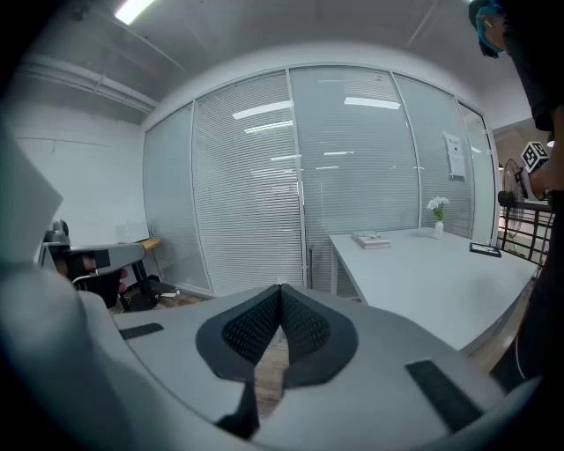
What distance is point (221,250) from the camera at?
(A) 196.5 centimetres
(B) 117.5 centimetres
(B)
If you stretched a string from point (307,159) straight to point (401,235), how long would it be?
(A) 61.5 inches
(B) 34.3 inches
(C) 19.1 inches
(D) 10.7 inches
(B)
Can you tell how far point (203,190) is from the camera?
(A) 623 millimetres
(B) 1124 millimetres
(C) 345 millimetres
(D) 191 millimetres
(B)
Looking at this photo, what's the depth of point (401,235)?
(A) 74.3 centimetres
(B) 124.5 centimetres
(A)
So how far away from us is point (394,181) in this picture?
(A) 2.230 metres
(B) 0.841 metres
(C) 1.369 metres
(B)
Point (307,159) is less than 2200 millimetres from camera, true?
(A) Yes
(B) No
(A)
